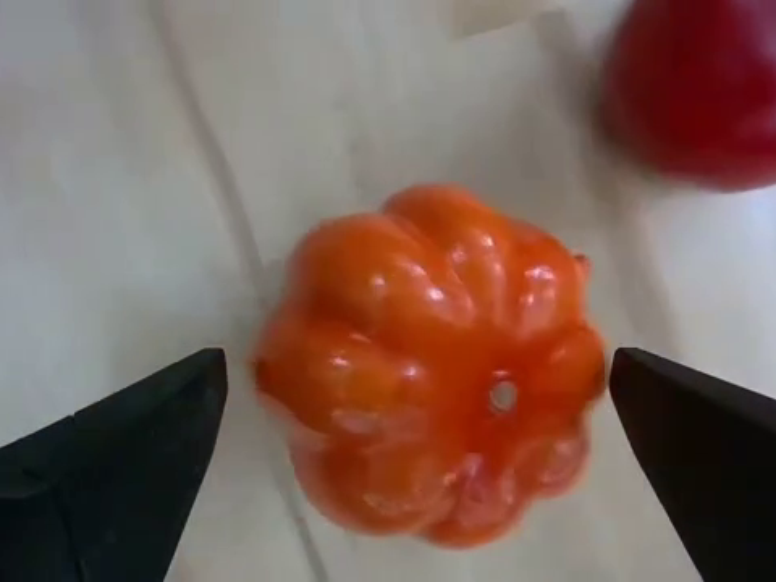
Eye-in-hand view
In a horizontally flipped copy of this photo, which side would the orange pumpkin be on compared with the round red toy fruit @ (749, 81), left or right?

Right

From the camera's perspective, is 'to the right of the orange pumpkin' a wrong description of where the round red toy fruit @ (749, 81) is?

No

